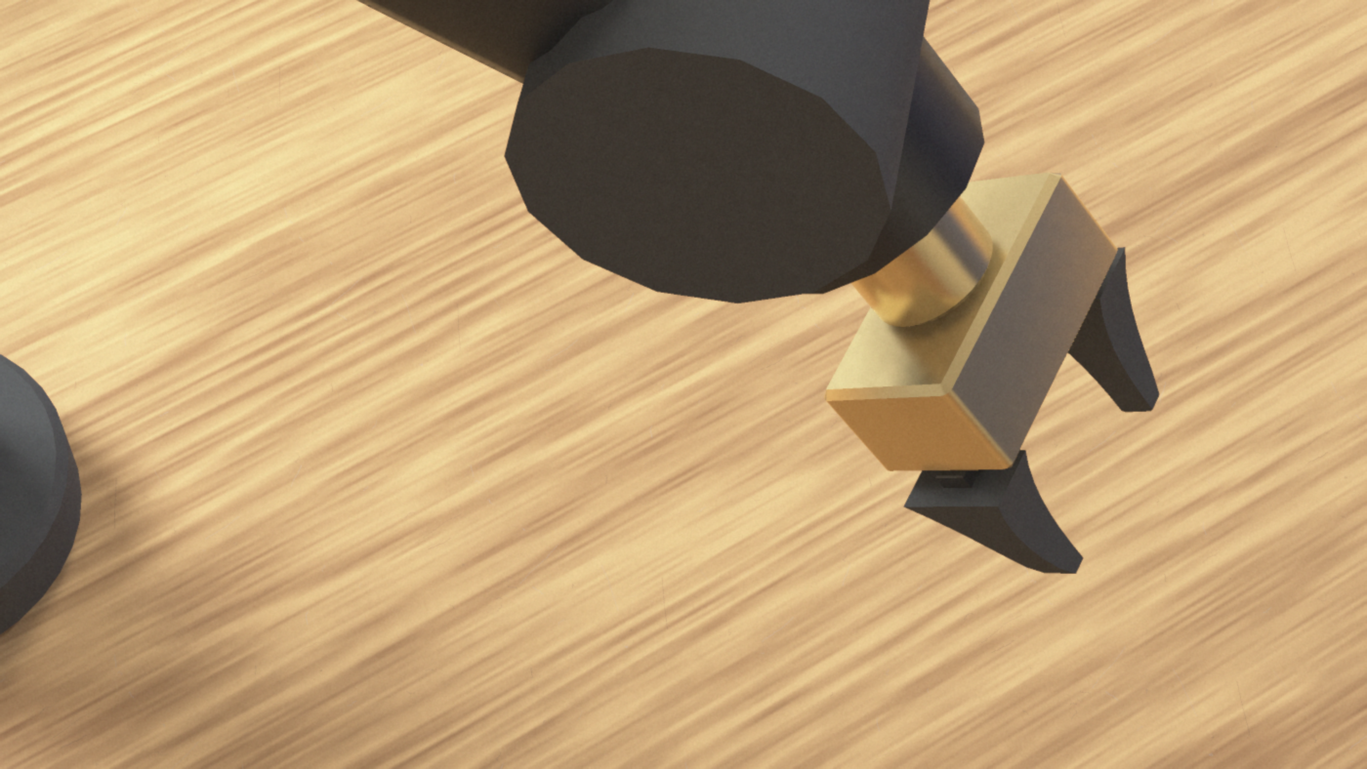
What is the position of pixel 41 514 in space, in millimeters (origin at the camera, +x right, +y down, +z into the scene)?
(-246, 50, 1002)

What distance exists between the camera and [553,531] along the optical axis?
40.89 inches

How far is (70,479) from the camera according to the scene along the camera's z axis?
1024 millimetres

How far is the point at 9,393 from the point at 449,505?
0.18 metres

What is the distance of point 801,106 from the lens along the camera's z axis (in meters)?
0.68

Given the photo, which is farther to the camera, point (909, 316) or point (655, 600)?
point (655, 600)

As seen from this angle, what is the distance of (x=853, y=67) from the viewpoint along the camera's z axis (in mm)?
694

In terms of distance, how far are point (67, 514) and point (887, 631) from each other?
0.32 metres

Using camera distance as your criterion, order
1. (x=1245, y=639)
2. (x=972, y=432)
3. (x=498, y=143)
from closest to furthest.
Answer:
(x=972, y=432)
(x=1245, y=639)
(x=498, y=143)

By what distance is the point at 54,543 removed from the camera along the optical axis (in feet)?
3.32

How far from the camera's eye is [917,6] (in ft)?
2.42

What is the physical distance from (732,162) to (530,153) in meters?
0.06

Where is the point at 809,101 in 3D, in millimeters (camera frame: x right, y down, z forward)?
(33, -74, 681)

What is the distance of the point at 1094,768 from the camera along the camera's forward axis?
979mm

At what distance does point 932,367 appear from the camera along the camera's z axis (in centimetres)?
77.8

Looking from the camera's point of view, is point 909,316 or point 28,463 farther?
point 28,463

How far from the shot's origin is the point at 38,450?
3.344ft

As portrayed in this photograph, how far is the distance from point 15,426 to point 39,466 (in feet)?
0.07

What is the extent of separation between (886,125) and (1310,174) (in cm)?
49.0

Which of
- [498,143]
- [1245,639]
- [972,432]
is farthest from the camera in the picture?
[498,143]

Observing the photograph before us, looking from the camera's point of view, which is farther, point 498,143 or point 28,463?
point 498,143

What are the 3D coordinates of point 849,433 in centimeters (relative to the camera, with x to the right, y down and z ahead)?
(6.7, 2.0, 106.5)

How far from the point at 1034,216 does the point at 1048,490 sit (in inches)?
10.57
